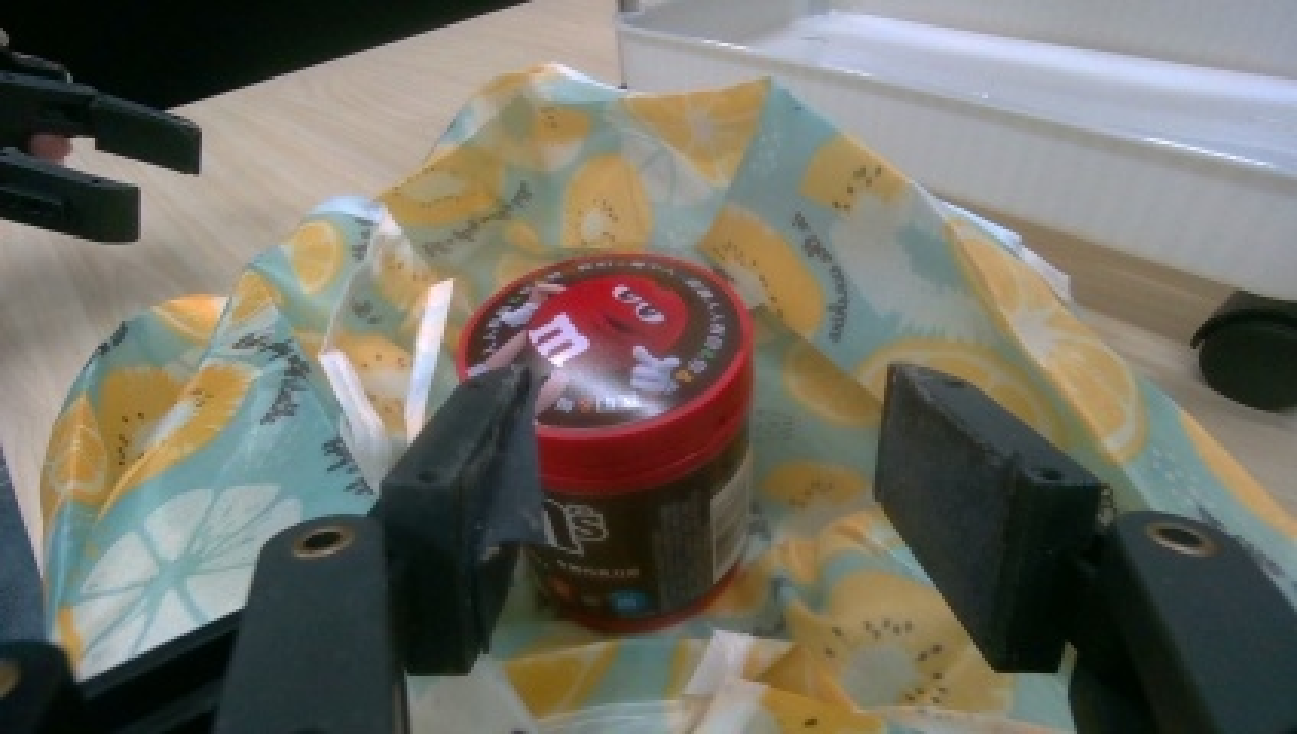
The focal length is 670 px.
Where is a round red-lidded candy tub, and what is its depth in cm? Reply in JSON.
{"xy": [622, 429], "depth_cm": 12.4}
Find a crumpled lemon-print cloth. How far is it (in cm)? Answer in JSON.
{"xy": [230, 460], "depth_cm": 13.8}
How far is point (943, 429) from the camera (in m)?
0.086
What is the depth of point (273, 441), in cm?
14.2
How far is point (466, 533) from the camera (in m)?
0.069
